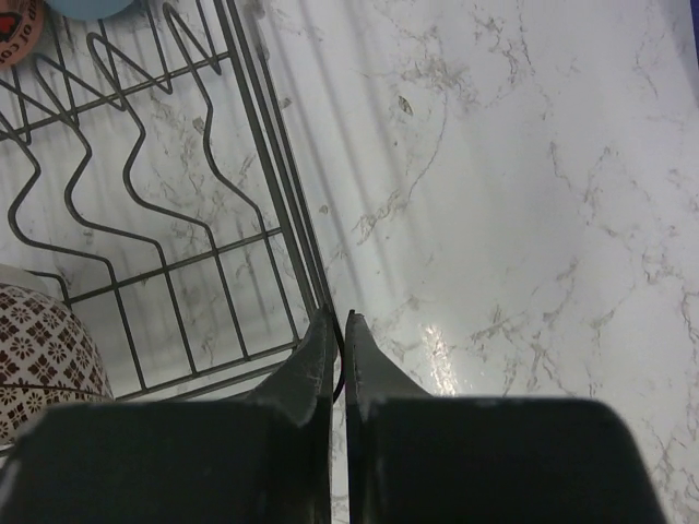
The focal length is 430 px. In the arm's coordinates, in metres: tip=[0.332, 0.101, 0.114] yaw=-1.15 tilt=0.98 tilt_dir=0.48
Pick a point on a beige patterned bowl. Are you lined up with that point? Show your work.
Beige patterned bowl: pixel (49, 357)
Where the gripper would land if it went straight down: (359, 317)
Offset right in the picture ≈ -0.108 m
Offset up in the picture ≈ -0.013 m
Picture right, in the arm's axes = (cos(yaw), sin(yaw)) = (cos(-1.15), sin(-1.15)) = (0.408, -0.913)
Picture up, in the arm's axes = (-sin(yaw), cos(yaw)) = (0.913, 0.408)
Move = offset right × picture right + offset up × picture up = -0.108 × (0.408, -0.913) + (-0.013) × (0.913, 0.408) = (-0.056, 0.093) m
New position = tip + move = (0.332, 0.101) + (-0.056, 0.093) = (0.276, 0.194) m
Distance to move = √((-0.056)² + 0.093²) = 0.109 m
Lined up (within 0.02 m)? 0.109 ≥ 0.02, so no
